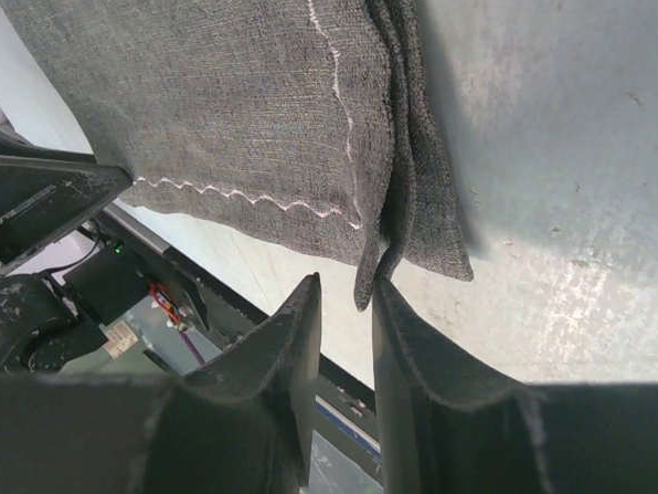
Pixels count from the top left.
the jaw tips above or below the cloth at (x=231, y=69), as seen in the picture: below
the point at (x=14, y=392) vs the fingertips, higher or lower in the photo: lower
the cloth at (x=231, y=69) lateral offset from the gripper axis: left by 1.6in
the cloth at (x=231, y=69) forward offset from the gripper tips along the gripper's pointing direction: 2.8in
